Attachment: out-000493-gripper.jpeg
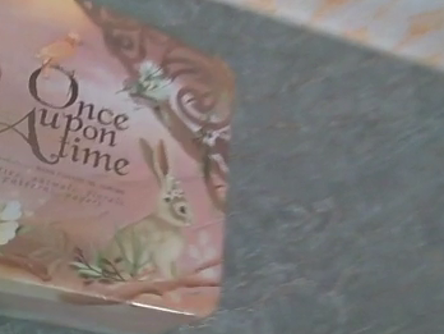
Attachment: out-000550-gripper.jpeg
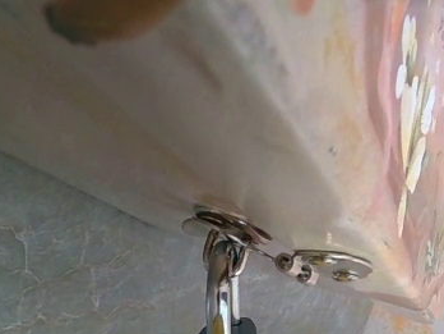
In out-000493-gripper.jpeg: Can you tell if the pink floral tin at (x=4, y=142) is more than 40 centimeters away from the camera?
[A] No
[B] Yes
A

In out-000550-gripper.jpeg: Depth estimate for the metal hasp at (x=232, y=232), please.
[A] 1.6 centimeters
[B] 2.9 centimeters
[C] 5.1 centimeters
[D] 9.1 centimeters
D

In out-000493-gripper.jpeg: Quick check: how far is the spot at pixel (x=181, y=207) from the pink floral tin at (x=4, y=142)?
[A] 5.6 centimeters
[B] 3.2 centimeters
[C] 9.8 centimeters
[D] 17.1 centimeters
C

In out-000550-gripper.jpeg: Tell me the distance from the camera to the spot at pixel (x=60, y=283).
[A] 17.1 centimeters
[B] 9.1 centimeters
A

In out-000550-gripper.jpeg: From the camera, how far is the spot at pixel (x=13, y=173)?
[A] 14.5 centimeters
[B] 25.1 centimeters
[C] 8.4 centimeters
A

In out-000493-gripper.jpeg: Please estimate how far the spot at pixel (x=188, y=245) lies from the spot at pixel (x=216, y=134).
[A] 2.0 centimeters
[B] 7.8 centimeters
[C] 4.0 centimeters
B

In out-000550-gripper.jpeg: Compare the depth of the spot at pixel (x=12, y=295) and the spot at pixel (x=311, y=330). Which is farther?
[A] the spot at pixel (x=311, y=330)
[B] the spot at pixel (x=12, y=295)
A

